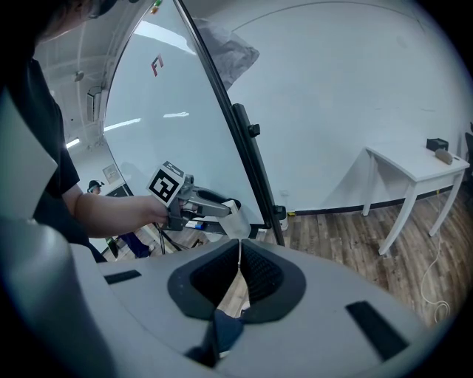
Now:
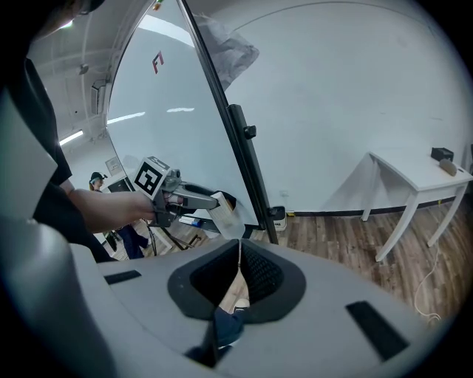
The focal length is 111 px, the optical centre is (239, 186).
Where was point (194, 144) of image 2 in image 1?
[197, 145]
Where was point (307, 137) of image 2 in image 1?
[303, 136]
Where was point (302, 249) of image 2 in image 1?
[305, 247]
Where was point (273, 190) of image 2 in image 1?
[274, 189]
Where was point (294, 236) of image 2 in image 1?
[296, 235]
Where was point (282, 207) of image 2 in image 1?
[283, 207]
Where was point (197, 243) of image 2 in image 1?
[199, 247]
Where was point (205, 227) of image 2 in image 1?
[209, 230]
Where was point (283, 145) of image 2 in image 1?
[281, 145]
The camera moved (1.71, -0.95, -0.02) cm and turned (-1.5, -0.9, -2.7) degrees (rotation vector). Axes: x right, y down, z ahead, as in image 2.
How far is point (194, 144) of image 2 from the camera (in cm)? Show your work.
Match in image 1: (197, 145)
Lens distortion: small
Corrected for the turn = (197, 145) rotated by (1.5, 0.9, 2.7) degrees = (201, 140)
Disparity in x = 201 - 194 = 7 px, too small to triangulate
Depth by eye ≈ 26.9 cm
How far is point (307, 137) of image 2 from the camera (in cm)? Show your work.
Match in image 1: (303, 136)
Lens distortion: too large to triangulate
Depth by eye ≈ 81.9 cm
